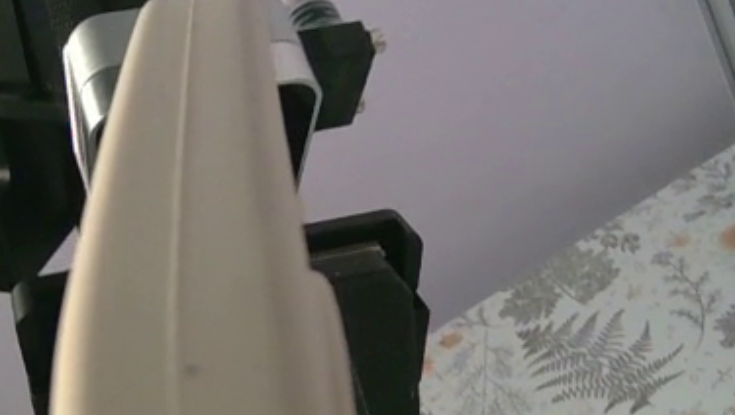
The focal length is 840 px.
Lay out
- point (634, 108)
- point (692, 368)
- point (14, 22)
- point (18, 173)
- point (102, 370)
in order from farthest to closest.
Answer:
1. point (634, 108)
2. point (692, 368)
3. point (18, 173)
4. point (14, 22)
5. point (102, 370)

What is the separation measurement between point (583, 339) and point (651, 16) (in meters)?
0.318

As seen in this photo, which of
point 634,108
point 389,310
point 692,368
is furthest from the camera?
point 634,108

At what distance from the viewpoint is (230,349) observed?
59 millimetres

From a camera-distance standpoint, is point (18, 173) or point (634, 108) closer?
point (18, 173)

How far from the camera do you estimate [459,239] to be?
866 mm

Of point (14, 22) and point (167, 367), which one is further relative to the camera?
point (14, 22)

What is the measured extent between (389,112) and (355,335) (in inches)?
24.98

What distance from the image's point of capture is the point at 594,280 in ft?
2.525

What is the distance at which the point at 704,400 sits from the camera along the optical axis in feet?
1.972

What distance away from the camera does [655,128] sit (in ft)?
2.891

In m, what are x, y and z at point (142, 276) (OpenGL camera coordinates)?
(-0.017, -0.005, -0.061)

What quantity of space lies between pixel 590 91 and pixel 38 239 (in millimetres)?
674

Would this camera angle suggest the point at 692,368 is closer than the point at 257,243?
No

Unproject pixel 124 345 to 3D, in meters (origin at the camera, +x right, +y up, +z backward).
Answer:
(-0.017, -0.010, -0.057)

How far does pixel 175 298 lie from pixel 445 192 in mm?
790

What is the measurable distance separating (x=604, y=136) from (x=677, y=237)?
145mm

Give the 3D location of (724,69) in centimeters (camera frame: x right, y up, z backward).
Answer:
(32.6, 12.4, -88.0)

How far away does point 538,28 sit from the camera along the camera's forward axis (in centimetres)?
81.9

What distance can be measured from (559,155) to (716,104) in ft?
0.512

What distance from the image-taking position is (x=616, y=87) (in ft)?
2.815

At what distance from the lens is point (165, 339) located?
5.8cm

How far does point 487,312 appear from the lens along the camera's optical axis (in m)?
0.804
